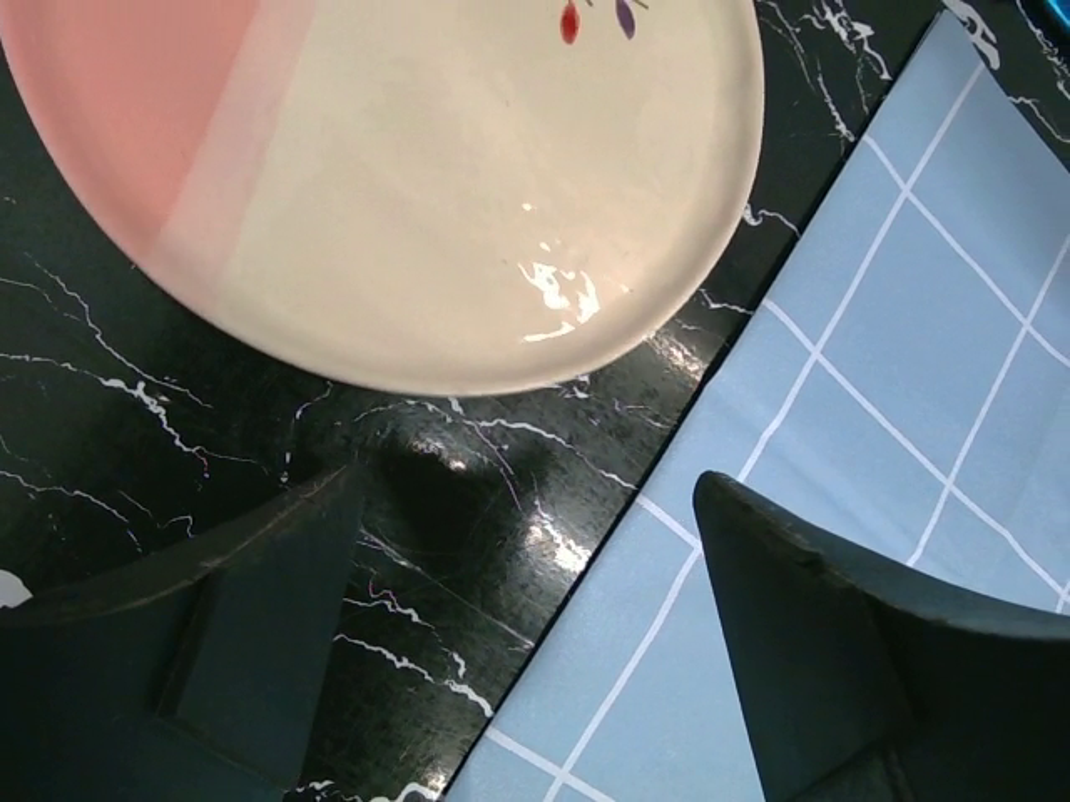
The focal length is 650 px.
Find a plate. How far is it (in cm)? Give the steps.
Pixel: (413, 196)
Edges: (79, 197), (744, 197)
Apparent span = 744 - 79 = 665 px
True span ≈ 18.6 cm
Depth = focal length * true span / apparent span = 650 * 18.6 / 665 = 18.2 cm
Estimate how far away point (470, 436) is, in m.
0.19
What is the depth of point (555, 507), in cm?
19.9
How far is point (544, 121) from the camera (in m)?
0.20
